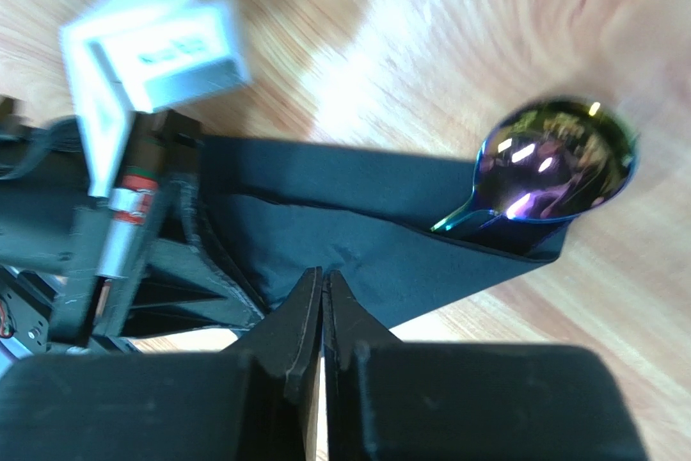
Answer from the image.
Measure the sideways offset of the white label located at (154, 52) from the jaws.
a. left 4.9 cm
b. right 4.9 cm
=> a
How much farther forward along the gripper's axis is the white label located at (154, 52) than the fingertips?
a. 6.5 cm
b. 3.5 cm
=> b
